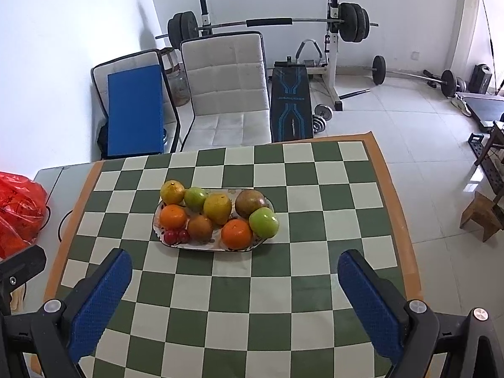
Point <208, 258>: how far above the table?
roughly 0.0 cm
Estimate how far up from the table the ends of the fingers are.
roughly 37.8 cm
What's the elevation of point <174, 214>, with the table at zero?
roughly 5.6 cm
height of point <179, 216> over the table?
roughly 5.0 cm
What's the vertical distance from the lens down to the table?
roughly 50.0 cm
